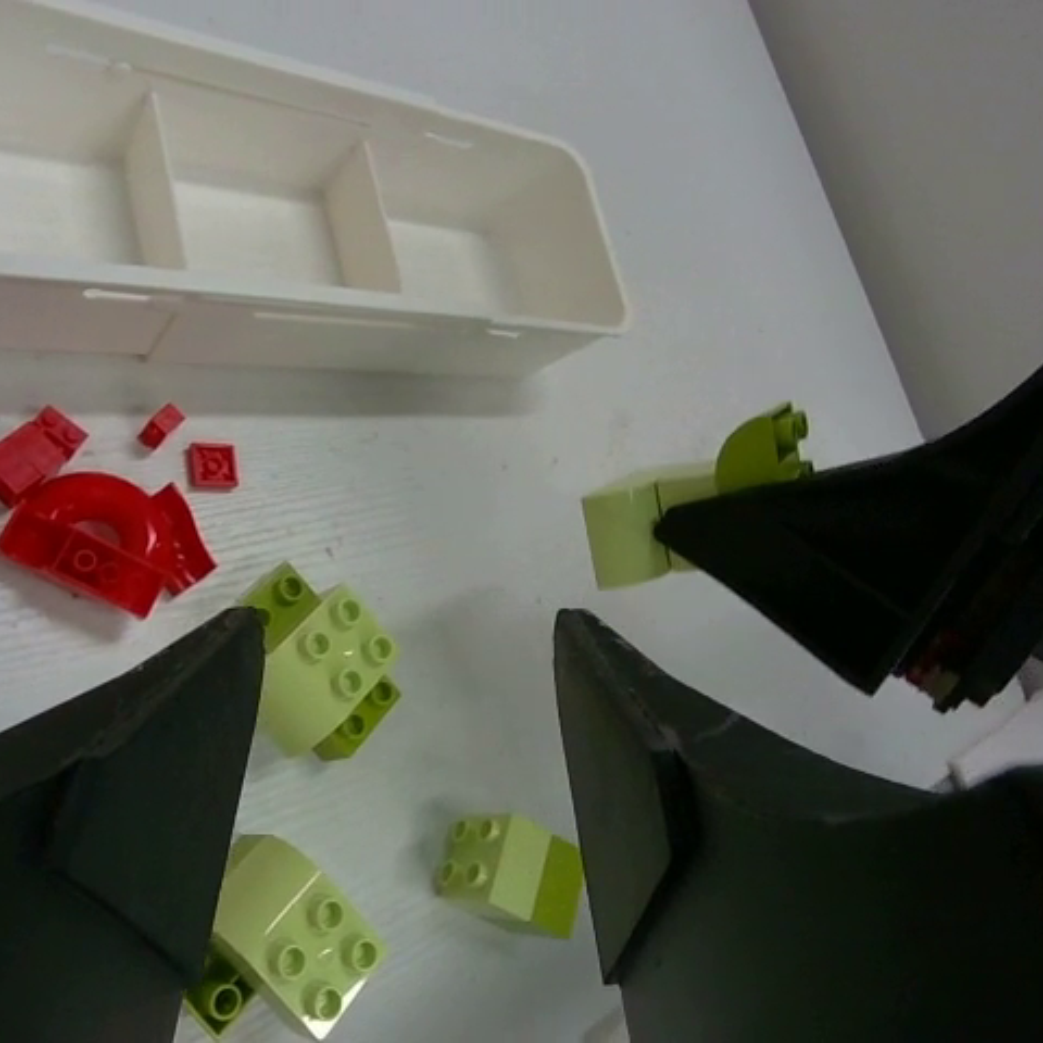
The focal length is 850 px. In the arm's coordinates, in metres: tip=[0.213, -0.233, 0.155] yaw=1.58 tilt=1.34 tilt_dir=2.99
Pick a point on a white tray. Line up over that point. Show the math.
White tray: pixel (88, 179)
Where the gripper would land: (163, 743)
Error right in the image ≈ -0.056 m
Error up in the image ≈ 0.196 m
Image right, in the arm's axes = (cos(yaw), sin(yaw)) = (cos(1.58), sin(1.58)) = (-0.009, 1.000)
Image up, in the arm's axes = (-sin(yaw), cos(yaw)) = (-1.000, -0.009)
Move = error right · image right + error up · image up = -0.056 · (-0.009, 1.000) + 0.196 · (-1.000, -0.009) = (-0.195, -0.058) m
New position = tip + move = (0.213, -0.233) + (-0.195, -0.058) = (0.018, -0.291) m
Distance to move = √((-0.195)² + (-0.058)²) = 0.203 m
Lined up before the move (within 0.02 m)? 0.203 ≥ 0.02, so no
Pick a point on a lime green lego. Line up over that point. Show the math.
Lime green lego: pixel (290, 933)
Where the gripper would land: (163, 743)
Error right in the image ≈ 0.032 m
Error up in the image ≈ -0.054 m
Image right, in the arm's axes = (cos(yaw), sin(yaw)) = (cos(1.58), sin(1.58)) = (-0.009, 1.000)
Image up, in the arm's axes = (-sin(yaw), cos(yaw)) = (-1.000, -0.009)
Move = error right · image right + error up · image up = 0.032 · (-0.009, 1.000) + (-0.054) · (-1.000, -0.009) = (0.054, 0.032) m
New position = tip + move = (0.213, -0.233) + (0.054, 0.032) = (0.267, -0.201) m
Distance to move = √(0.054² + 0.032²) = 0.063 m
Lined up before the move (within 0.02 m)? 0.063 ≥ 0.02, so no
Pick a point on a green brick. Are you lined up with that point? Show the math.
Green brick: pixel (344, 744)
Where the gripper would land: (163, 743)
Error right in the image ≈ 0.055 m
Error up in the image ≈ 0.002 m
Image right, in the arm's axes = (cos(yaw), sin(yaw)) = (cos(1.58), sin(1.58)) = (-0.009, 1.000)
Image up, in the arm's axes = (-sin(yaw), cos(yaw)) = (-1.000, -0.009)
Move = error right · image right + error up · image up = 0.055 · (-0.009, 1.000) + 0.002 · (-1.000, -0.009) = (-0.002, 0.055) m
New position = tip + move = (0.213, -0.233) + (-0.002, 0.055) = (0.211, -0.178) m
Distance to move = √((-0.002)² + 0.055²) = 0.055 m
Lined up (within 0.02 m)? 0.055 ≥ 0.02, so no
